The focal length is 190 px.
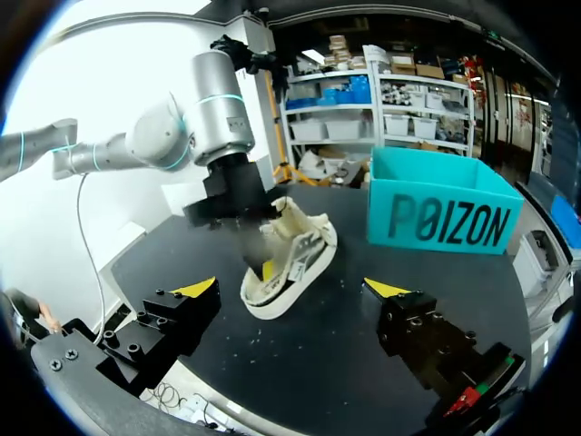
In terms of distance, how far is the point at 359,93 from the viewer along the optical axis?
5.643 ft

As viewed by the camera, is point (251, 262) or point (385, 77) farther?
point (385, 77)

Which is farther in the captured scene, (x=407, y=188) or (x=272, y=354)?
(x=407, y=188)

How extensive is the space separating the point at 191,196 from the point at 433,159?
0.804 meters

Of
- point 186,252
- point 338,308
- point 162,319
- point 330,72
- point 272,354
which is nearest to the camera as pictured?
point 162,319

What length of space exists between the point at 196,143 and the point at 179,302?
0.720ft

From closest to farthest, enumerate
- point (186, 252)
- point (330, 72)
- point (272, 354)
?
1. point (272, 354)
2. point (186, 252)
3. point (330, 72)

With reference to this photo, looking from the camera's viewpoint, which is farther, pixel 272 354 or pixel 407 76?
pixel 407 76

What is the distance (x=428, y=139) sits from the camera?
5.302 ft

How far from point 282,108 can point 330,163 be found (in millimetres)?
971

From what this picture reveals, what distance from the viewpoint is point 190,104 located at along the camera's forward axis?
0.677 ft

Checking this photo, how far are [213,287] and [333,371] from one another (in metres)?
0.224

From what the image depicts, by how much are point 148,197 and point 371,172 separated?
1659mm

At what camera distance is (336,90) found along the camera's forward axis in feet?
6.229

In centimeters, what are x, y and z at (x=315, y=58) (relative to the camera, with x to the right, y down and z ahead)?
(36.6, -247.1, 225.7)

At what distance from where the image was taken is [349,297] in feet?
0.985

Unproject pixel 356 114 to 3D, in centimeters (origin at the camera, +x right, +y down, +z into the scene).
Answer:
(79.4, -125.1, 205.3)

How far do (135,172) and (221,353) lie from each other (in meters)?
1.583

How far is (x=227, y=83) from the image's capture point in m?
0.216

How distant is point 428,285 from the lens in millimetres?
275

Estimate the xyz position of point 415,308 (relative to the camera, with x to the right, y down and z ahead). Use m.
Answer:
(0.054, 0.040, 0.064)

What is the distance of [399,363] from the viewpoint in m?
0.177

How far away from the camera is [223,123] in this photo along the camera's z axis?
0.708 ft
